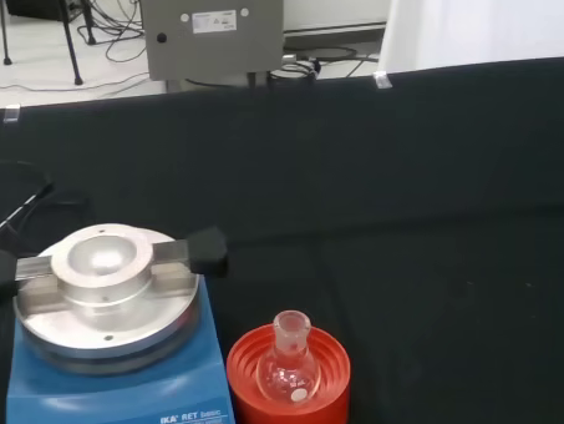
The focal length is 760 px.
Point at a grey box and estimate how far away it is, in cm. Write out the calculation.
Position in the image: (212, 21)
Opposite edges: (142, 19), (283, 19)
Size in pixels = 283 - 142 = 141 px
Real size: about 42.1 cm
Depth = focal length * real size / size in pixels = 760 * 42.1 / 141 = 226.9 cm
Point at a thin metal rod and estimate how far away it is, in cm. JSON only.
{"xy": [32, 198], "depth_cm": 84.6}
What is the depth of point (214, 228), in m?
0.59
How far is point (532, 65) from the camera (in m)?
1.04
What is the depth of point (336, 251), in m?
0.75
